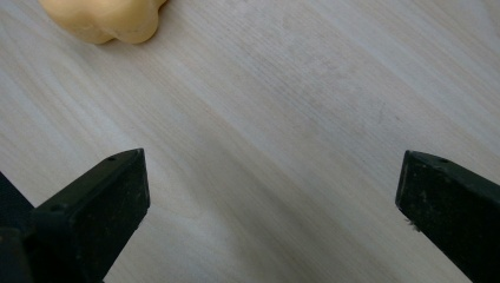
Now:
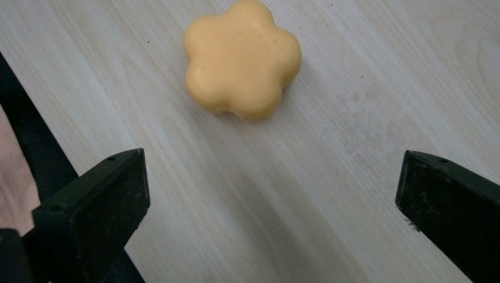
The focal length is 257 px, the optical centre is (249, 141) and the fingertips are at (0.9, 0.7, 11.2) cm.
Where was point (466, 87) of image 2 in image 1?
out of view
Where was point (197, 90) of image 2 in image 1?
[51, 7]
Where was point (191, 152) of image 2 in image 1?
[85, 91]
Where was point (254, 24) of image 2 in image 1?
out of view
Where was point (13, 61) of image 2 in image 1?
out of view
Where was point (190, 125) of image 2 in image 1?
[79, 63]
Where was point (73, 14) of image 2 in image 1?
out of view
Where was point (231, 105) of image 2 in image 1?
[93, 17]
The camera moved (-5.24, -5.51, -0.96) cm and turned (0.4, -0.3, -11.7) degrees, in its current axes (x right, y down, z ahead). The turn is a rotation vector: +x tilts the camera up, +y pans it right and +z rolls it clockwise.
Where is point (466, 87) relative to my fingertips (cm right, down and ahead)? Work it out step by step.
In image 1: out of view, so can't triangulate
Depth: about 16.1 cm
Right of the camera = (x - centre x) * depth / focal length = (466 - 249) * 16.1 / 257 = 13.6 cm
Down from the camera = (y - centre y) * depth / focal length = (87 - 141) * 16.1 / 257 = -3.4 cm
Offset = (right, down, depth) - fingertips = (13.6, -3.4, 16.1) - (0.9, 0.7, 11.2) = (12.7, -4.1, 4.9) cm
Would the fingertips close on that exact spot? no
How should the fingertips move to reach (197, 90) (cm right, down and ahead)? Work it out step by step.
In image 1: (51, 7)
Lens distortion: small
Without the rotation = (51, 7) rotated by (-0.4, 0.3, 11.7) degrees = (85, -27)
Parallax in y = -27 - 90 = -117 px
Pixels from centre = -27 - 141 = -168 px
Depth = (focal length * move down - pixels from centre * move ahead) / parallax = (257 * (-5.51) - (-168) * (-0.96)) / (-117) = (-1416.07 - 161.28) / (-117) = -1577.35 / (-117) = 13.5 cm
Right of the camera = (x - centre x) * depth / focal length = (197 - 249) * 13.5 / 257 = -2.7 cm
Down from the camera = (y - centre y) * depth / focal length = (90 - 141) * 13.5 / 257 = -2.7 cm
Offset = (right, down, depth) - fingertips = (-2.7, -2.7, 13.5) - (0.9, 0.7, 11.2) = (-3.6, -3.4, 2.3) cm
Would the fingertips close on that exact spot? no
